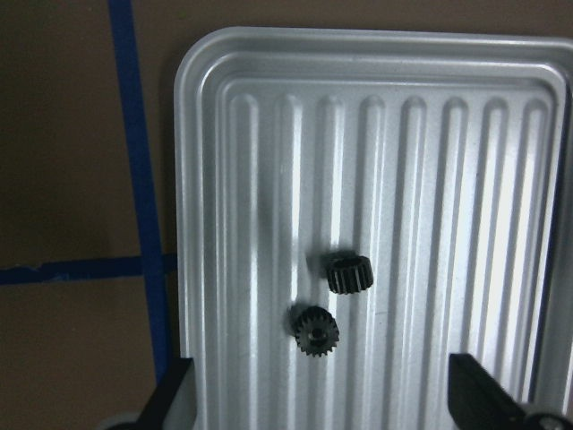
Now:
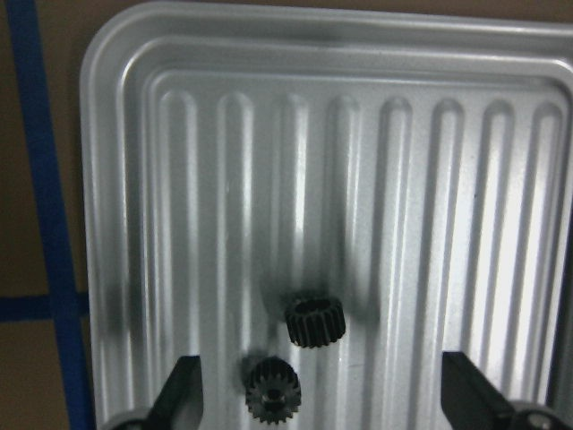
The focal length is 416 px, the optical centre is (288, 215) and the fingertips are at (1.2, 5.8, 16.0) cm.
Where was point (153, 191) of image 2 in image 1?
[223, 173]
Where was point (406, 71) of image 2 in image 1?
[422, 76]
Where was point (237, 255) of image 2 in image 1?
[288, 224]
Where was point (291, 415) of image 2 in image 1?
[331, 349]
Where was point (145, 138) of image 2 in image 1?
[218, 132]
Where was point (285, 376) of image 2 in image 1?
[327, 318]
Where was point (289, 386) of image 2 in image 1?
[330, 325]
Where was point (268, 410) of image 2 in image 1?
[313, 345]
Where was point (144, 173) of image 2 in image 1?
[217, 159]
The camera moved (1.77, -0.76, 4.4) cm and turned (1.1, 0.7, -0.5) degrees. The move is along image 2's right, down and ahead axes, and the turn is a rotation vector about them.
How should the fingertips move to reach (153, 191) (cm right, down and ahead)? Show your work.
Match in image 1: (223, 173)
Lens distortion: small
With the camera's turn undone = (223, 173) rotated by (-1.1, -0.7, 0.5) degrees = (218, 180)
Shift in x = 218 - 153 = 65 px
Pixels from centre = 218 - 288 = -70 px
Depth = (focal length * move right - pixels from centre * move ahead) / shift = (416 * 1.77 - (-70) * 4.4) / 65 = (736.32 - (-308)) / 65 = 1044.32 / 65 = 16.1 cm
Right of the camera = (x - centre x) * depth / focal length = (153 - 288) * 16.1 / 416 = -5.2 cm
Down from the camera = (y - centre y) * depth / focal length = (191 - 215) * 16.1 / 416 = -0.9 cm
From the fingertips = (right, down, depth) - fingertips = (-5.2, -0.9, 16.1) - (1.2, 5.8, 16.0) = (-6.4, -6.7, 0.1) cm
Between the fingers? no
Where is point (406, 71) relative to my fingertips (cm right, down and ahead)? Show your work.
Match in image 1: (422, 76)
Lens distortion: small
With the camera's turn undone = (422, 76) rotated by (-1.1, -0.7, 0.5) degrees = (417, 86)
Shift in y = 86 - 71 = 15 px
Pixels from centre = 86 - 215 = -129 px
Depth = (focal length * move down - pixels from centre * move ahead) / shift = (416 * (-0.76) - (-129) * 4.4) / 15 = (-316.16 - (-567.6)) / 15 = 251.44 / 15 = 16.8 cm
Right of the camera = (x - centre x) * depth / focal length = (406 - 288) * 16.8 / 416 = 4.8 cm
Down from the camera = (y - centre y) * depth / focal length = (71 - 215) * 16.8 / 416 = -5.8 cm
From the fingertips = (right, down, depth) - fingertips = (4.8, -5.8, 16.8) - (1.2, 5.8, 16.0) = (3.6, -11.6, 0.8) cm
Between the fingers? no
